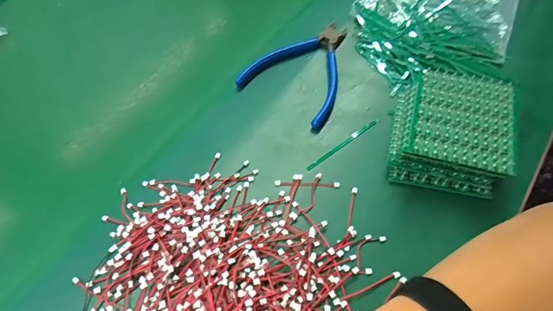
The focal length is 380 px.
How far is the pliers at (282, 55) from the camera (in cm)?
41.0
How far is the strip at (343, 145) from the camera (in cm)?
36.6
